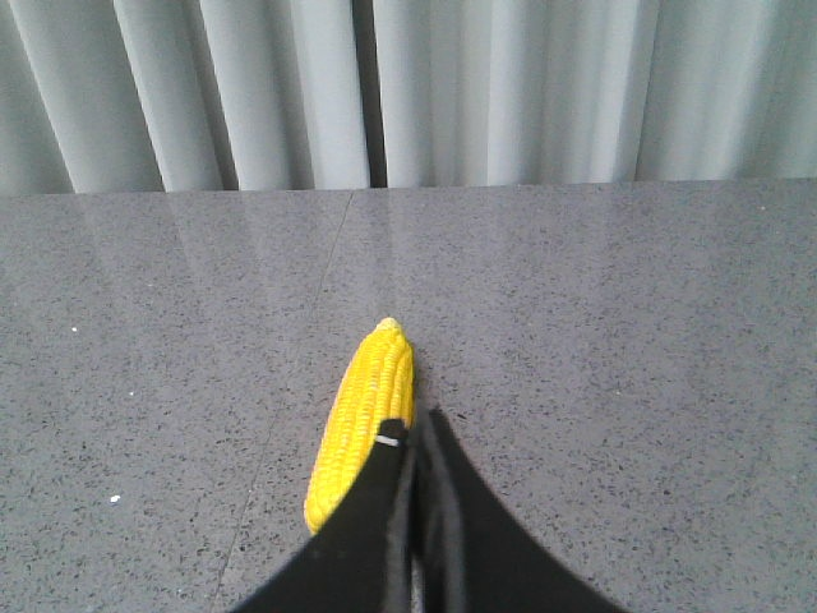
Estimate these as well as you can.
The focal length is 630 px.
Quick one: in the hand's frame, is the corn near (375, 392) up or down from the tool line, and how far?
113 mm down
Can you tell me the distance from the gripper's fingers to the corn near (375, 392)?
252 mm
